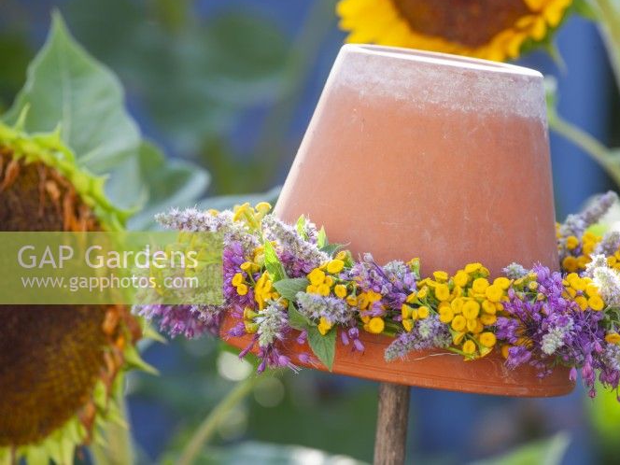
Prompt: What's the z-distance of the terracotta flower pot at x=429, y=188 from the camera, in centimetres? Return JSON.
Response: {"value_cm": 84.6}

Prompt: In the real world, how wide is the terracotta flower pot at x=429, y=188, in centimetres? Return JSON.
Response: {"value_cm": 18.3}

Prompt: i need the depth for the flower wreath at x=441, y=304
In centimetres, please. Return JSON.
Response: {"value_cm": 80.6}

